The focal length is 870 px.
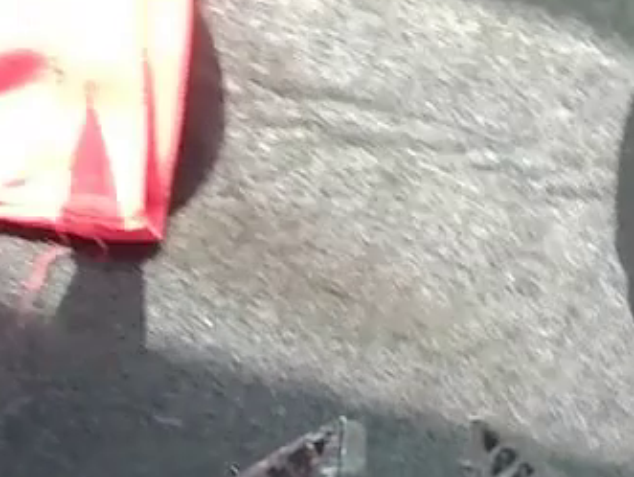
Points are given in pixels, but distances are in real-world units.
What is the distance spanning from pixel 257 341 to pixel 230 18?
78mm

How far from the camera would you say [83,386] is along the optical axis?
20.4 cm

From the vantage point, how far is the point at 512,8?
0.217 meters

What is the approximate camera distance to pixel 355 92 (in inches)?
8.44

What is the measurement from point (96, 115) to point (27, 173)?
0.021 metres

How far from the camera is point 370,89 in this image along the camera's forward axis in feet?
0.704

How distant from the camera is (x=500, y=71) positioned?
0.705 feet

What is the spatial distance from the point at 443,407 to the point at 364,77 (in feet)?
0.268

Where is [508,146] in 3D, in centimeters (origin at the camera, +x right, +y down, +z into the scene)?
(4.7, -2.2, 21.2)

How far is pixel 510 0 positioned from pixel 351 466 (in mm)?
137

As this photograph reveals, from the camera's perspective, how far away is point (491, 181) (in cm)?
21.1

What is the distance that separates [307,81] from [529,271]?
7.1cm

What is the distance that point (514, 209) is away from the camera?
0.687ft

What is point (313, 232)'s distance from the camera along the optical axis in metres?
0.209

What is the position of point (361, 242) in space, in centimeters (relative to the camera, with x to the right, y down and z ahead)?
(1.1, 0.1, 20.8)

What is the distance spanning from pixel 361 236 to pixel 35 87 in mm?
82

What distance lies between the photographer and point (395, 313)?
206mm

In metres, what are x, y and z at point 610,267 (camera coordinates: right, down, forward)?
(0.071, 0.007, 0.207)
